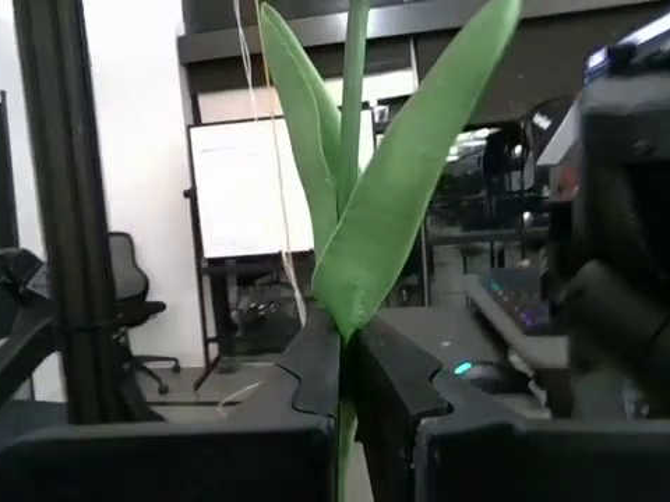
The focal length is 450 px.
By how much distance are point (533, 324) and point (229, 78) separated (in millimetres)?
3137

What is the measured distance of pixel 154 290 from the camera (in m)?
3.21

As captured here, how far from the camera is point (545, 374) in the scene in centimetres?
63.9

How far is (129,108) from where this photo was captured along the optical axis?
3.10m

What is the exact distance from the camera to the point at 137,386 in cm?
32.7

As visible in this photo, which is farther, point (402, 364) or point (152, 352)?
point (152, 352)

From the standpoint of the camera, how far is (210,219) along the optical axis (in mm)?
3037

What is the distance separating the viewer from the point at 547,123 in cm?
270.0

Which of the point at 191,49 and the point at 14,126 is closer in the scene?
the point at 14,126

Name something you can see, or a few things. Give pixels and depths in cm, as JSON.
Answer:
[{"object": "flower", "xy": [394, 181], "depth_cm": 9.3}]

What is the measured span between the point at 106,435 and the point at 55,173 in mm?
314

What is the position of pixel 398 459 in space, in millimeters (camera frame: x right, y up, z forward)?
(9, -31, 68)

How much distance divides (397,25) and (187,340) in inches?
105.64

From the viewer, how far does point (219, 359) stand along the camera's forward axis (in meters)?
3.35

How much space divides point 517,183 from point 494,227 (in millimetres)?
359

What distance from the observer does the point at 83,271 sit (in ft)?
0.99

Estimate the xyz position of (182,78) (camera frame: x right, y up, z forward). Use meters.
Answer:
(-1.097, 1.235, 3.178)
